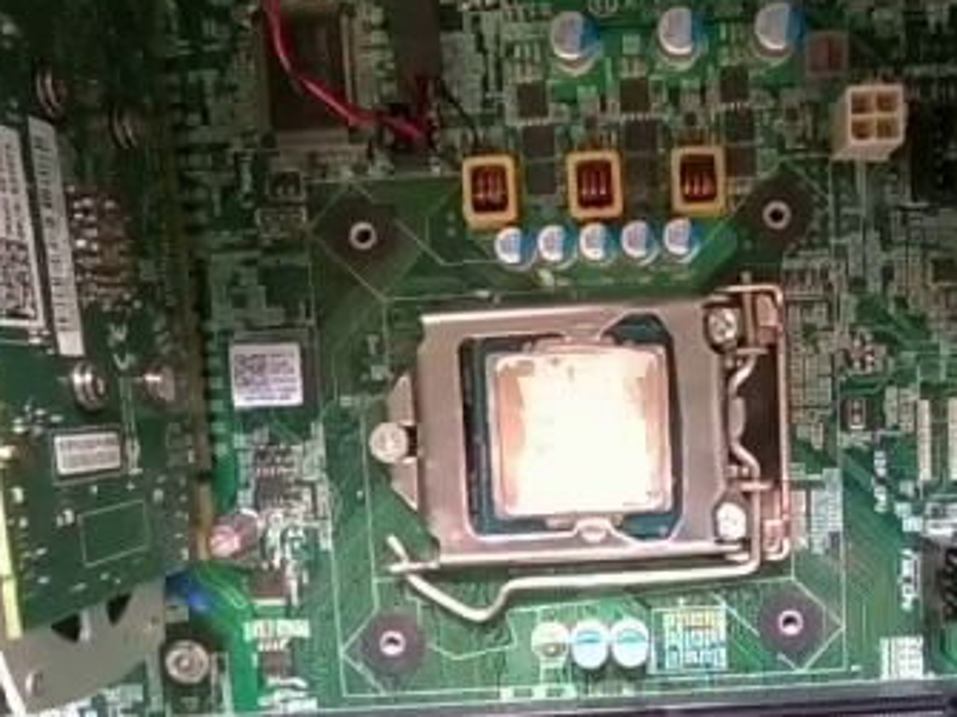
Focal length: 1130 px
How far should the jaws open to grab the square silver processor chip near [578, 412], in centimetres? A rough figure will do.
3
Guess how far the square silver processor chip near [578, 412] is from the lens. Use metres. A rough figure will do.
0.20
